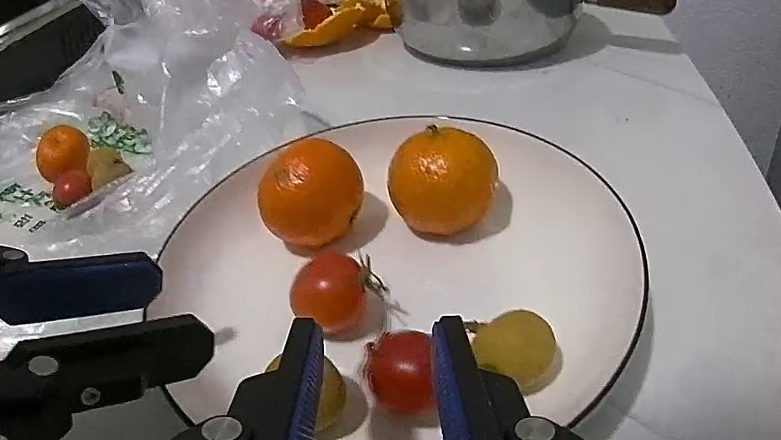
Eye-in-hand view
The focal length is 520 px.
Input: Hit the plate at (x=554, y=247) sideways toward the farthest side edge of the frame. Which way is that, left or right? Answer in JSON.
Output: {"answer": "left"}
Input: If a level laser beam moves downward across the image from its top, which of the large orange at (x=310, y=189) or the red tomato at (x=400, y=357) does it cross first? Answer in JSON.
Output: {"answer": "the large orange"}
Input: If a sonar at the camera pinged, whose echo would come back first, the large orange at (x=310, y=189) or the red tomato at (x=400, y=357)? Answer in JSON.
Output: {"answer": "the red tomato"}
Input: Of the large orange at (x=310, y=189) and the red tomato at (x=400, y=357), is the large orange at (x=310, y=189) the one that isn't nearer the camera? Answer in JSON.
Output: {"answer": "yes"}
Input: If the robot kept only the right half of the image, would the part of the plate at (x=554, y=247) still be visible? Answer in JSON.
Output: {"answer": "yes"}
Input: Cropping in from just one edge, from which edge, top or bottom, would the large orange at (x=310, y=189) survive longer than the red tomato at (x=400, y=357)? Answer in JSON.
Output: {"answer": "bottom"}
